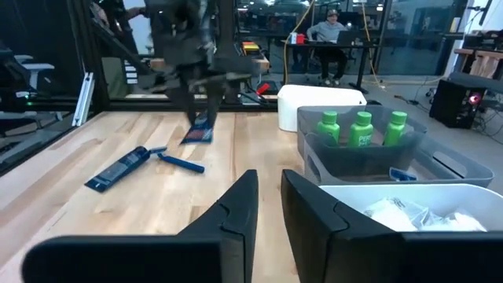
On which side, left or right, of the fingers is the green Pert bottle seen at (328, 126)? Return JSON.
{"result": "right"}
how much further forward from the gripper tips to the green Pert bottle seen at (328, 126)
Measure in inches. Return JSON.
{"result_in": 11.9}
